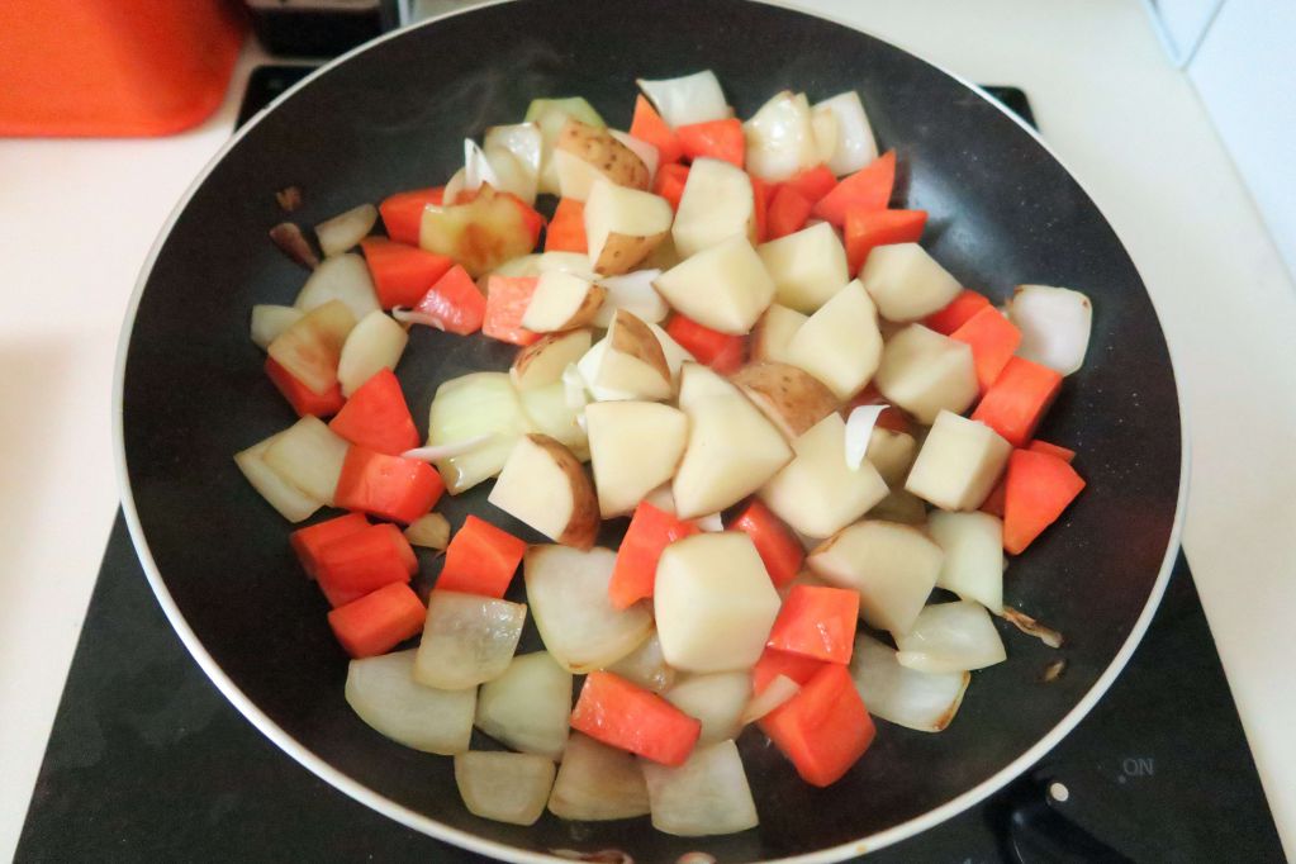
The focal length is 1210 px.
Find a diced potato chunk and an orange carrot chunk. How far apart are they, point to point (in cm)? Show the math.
Diced potato chunk: pixel (713, 602), depth ≈ 28.0 cm
Orange carrot chunk: pixel (634, 718), depth ≈ 28.0 cm
Gap across the image ≈ 3.3 cm
Depth gap = 28.0 - 28.0 = 0.0 cm
Total distance = √(gap across the image² + depth gap²) = √(3.3² + 0.0²) = 3.3 cm
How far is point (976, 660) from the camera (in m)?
0.29
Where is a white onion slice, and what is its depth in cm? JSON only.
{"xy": [409, 705], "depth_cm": 28.4}
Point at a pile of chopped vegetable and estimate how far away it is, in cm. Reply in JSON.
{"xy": [682, 435], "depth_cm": 30.7}
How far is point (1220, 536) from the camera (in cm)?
32.8
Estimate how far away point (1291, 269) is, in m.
0.38
